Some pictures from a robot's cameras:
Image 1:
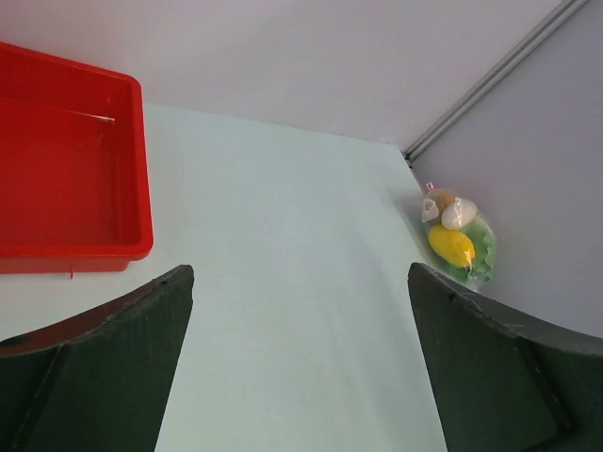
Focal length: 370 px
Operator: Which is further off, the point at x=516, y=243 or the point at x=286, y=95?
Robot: the point at x=516, y=243
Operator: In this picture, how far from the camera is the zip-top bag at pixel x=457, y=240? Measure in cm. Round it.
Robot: 75 centimetres
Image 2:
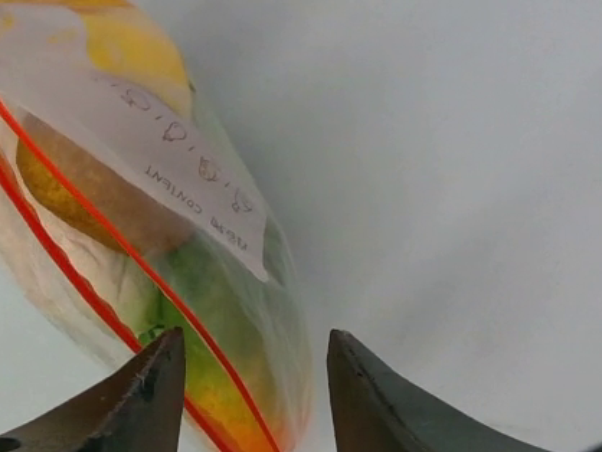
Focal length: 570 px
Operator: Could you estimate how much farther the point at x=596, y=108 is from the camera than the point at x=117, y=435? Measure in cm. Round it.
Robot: 34 centimetres
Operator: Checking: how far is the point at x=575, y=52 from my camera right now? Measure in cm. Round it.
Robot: 42 centimetres
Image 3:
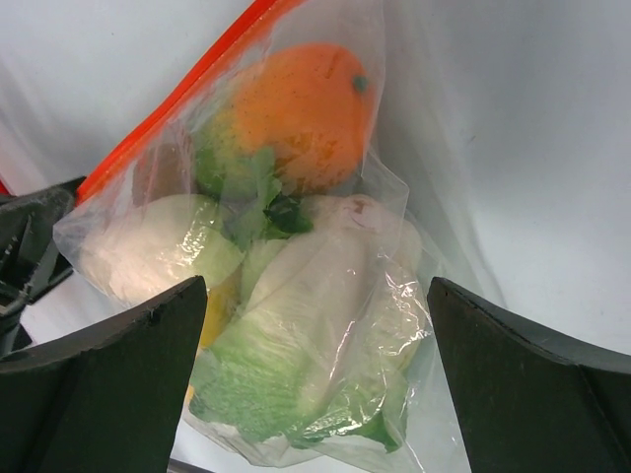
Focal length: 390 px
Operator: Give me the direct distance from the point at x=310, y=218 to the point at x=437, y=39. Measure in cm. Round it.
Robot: 9 centimetres
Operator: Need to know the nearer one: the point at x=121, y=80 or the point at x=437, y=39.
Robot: the point at x=437, y=39
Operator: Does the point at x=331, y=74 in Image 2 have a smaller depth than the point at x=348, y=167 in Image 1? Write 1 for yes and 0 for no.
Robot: 1
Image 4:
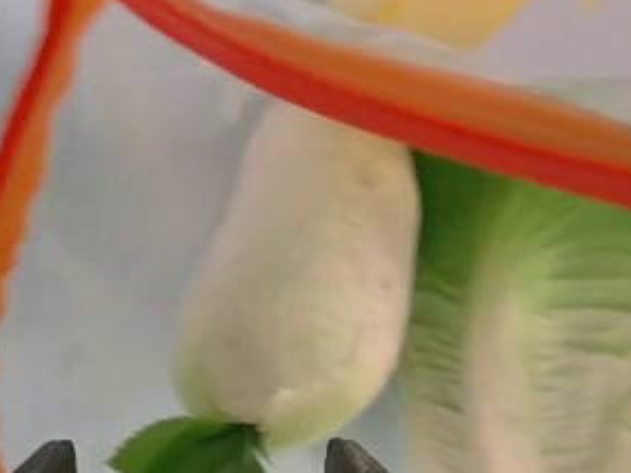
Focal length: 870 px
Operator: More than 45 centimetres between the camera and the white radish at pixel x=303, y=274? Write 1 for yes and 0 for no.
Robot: 0
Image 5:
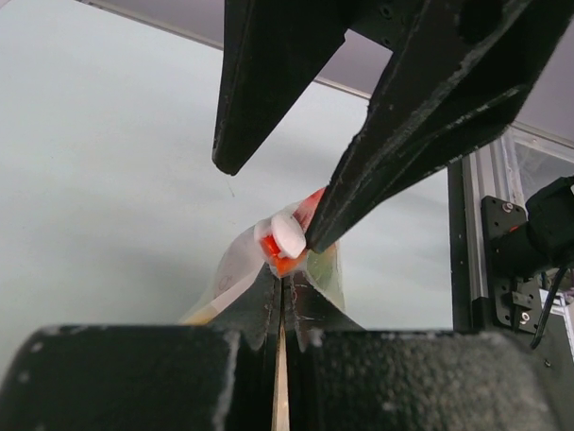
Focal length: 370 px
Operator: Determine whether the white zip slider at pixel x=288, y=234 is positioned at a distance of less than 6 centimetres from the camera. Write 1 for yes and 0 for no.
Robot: 0
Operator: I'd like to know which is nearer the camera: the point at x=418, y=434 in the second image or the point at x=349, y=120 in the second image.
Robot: the point at x=418, y=434 in the second image
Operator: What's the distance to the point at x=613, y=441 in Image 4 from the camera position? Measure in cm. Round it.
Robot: 22 centimetres
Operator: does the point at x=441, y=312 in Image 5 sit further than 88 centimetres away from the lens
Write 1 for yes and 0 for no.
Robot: 0
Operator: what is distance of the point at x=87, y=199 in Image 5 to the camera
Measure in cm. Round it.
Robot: 41 centimetres
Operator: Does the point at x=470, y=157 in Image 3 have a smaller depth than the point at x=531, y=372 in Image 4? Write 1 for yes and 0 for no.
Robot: 1
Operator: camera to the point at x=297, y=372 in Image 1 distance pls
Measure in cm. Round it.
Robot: 49 centimetres
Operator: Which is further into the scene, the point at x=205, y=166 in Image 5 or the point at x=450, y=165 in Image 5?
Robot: the point at x=450, y=165 in Image 5
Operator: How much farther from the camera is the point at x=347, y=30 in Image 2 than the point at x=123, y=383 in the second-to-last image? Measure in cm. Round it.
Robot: 14 centimetres
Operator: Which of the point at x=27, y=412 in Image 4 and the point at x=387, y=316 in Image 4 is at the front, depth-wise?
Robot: the point at x=387, y=316 in Image 4
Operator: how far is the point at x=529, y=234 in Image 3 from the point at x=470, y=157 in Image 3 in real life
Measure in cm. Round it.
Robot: 4 centimetres
